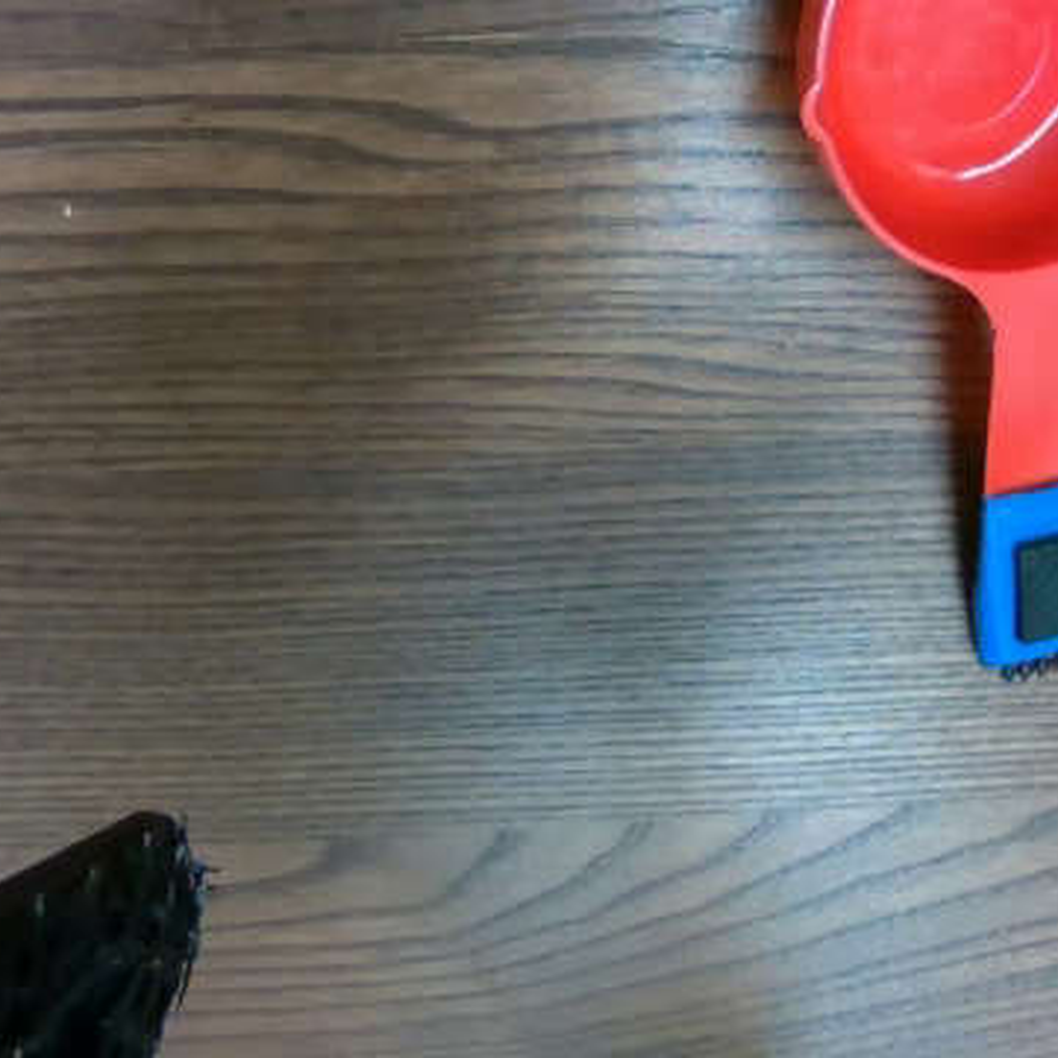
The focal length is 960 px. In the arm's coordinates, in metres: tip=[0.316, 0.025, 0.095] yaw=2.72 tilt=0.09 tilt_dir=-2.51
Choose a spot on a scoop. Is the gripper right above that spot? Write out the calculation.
Scoop: pixel (1015, 119)
Where the gripper would land: (634, 508)
Offset right in the image ≈ 0.065 m
Offset up in the image ≈ 0.073 m
Image right, in the arm's axes = (cos(yaw), sin(yaw)) = (cos(2.72), sin(2.72)) = (-0.912, 0.409)
Image up, in the arm's axes = (-sin(yaw), cos(yaw)) = (-0.409, -0.912)
Move = offset right × image right + offset up × image up = 0.065 × (-0.912, 0.409) + 0.073 × (-0.409, -0.912) = (-0.089, -0.040) m
New position = tip + move = (0.316, 0.025) + (-0.089, -0.040) = (0.227, -0.015) m
Distance to move = √((-0.089)² + (-0.040)²) = 0.098 m
Lined up (within 0.02 m)? 0.098 ≥ 0.02, so no
